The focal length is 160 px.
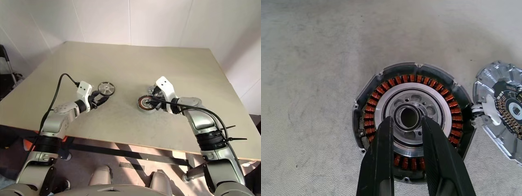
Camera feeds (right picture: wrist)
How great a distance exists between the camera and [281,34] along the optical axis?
0.621 ft

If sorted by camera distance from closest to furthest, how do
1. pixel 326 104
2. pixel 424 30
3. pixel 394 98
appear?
1. pixel 394 98
2. pixel 326 104
3. pixel 424 30

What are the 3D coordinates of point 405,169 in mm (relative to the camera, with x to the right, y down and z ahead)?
(10, 45, 99)

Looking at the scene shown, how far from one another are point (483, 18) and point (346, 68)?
178 mm

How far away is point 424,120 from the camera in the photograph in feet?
0.30

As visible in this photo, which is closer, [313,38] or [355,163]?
[355,163]

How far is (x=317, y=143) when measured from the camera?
0.13m

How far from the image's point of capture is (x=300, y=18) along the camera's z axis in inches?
7.86

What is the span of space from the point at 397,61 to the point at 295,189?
0.472 feet

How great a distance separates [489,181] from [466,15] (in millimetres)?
186

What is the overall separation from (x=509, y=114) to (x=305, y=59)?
20.0 centimetres

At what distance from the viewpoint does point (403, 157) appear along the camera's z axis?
0.338 ft

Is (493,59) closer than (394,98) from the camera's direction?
No

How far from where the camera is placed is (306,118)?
0.473 feet

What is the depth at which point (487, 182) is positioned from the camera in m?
0.13

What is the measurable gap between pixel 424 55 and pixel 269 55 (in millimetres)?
171

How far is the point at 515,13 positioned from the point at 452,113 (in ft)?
0.59

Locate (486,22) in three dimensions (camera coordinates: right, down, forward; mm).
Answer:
(118, -91, 194)

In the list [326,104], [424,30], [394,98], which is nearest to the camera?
[394,98]

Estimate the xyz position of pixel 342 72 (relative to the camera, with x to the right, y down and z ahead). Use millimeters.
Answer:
(-48, -25, 164)

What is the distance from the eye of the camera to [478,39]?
7.19 inches

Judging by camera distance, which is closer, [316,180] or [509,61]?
[316,180]

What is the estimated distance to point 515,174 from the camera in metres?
0.13
